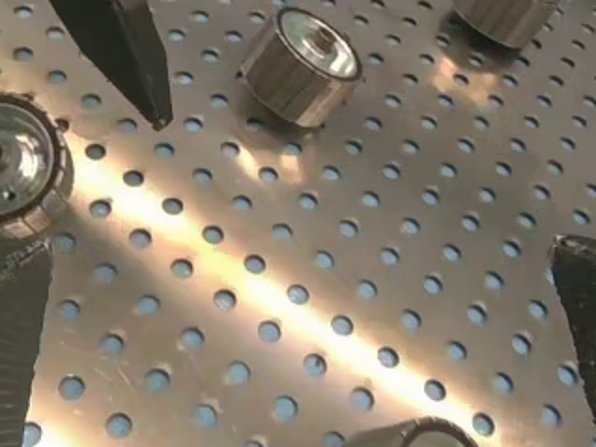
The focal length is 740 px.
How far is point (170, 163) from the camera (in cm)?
25.5
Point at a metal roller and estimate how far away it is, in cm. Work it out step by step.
Location: (299, 68)
Endpoints: (258, 36), (342, 99)
Span in the image = sqrt((342 - 258)**2 + (99 - 36)**2) = 105 px
True span ~ 3.7 cm
Depth = focal length * true span / span in the image = 740 * 3.7 / 105 = 26.1 cm
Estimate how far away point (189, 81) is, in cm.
28.2
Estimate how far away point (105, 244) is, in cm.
23.1
